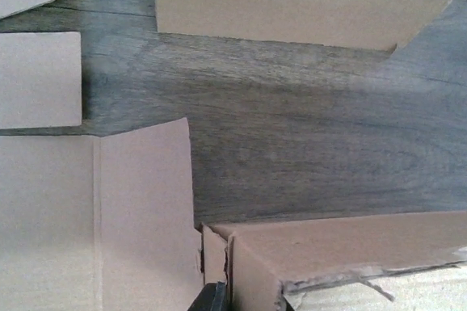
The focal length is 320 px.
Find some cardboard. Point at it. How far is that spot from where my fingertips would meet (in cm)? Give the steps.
Where the fingertips would meet: at (240, 301), depth ≈ 9.5 cm
Cardboard: at (27, 72), depth ≈ 17.6 cm
Ahead = object depth - fingertip depth = 17.6 - 9.5 = 8.1 cm
Right of the fingertips ≈ -11.9 cm
Down from the fingertips ≈ -9.9 cm
Total distance = √(ahead² + right² + down²) = √(8.1² + (-11.9)² + (-9.9)²) = 17.5 cm
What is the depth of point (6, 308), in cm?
15.9
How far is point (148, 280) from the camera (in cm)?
15.9
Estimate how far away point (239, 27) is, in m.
0.207
